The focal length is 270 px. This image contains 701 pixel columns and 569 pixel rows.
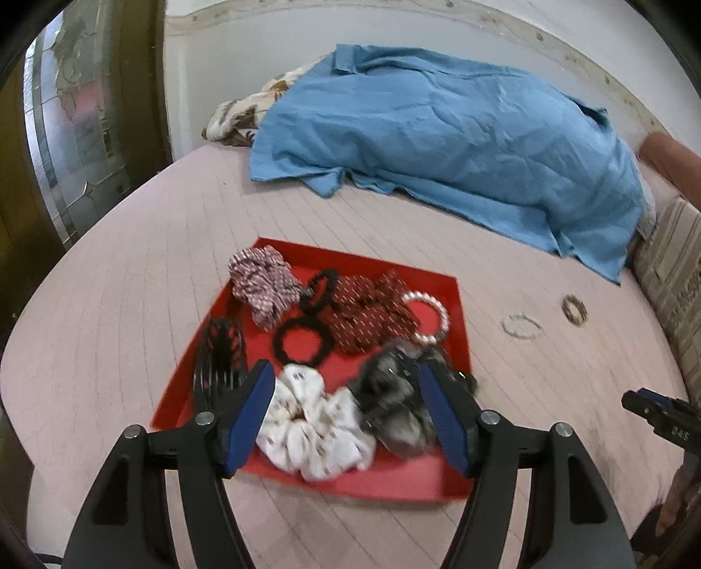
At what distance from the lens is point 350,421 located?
6.79 inches

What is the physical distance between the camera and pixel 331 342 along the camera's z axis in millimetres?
241

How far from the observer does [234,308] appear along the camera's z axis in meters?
0.256

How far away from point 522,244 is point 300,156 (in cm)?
48.1

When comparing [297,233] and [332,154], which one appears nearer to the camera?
[297,233]

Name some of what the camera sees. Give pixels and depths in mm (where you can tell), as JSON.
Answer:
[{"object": "blue cloth", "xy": [438, 145], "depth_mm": 438}, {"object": "leaded-glass door", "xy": [75, 145]}, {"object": "pale wall", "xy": [246, 66]}]

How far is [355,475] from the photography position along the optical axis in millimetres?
167

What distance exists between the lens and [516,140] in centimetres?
39.3

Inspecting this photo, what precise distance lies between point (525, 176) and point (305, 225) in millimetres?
449

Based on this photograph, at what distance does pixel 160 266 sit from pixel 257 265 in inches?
6.65

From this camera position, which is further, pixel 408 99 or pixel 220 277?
pixel 408 99

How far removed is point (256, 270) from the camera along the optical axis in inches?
9.42

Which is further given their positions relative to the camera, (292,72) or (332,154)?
(292,72)

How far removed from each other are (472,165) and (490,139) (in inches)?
2.76

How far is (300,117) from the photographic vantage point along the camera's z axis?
0.472 meters

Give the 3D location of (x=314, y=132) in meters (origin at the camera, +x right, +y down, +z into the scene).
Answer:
(-0.068, -0.326, 0.473)

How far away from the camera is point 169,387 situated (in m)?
0.160

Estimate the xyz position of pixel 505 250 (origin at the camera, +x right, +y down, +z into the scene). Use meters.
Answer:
(0.282, -0.077, 0.419)
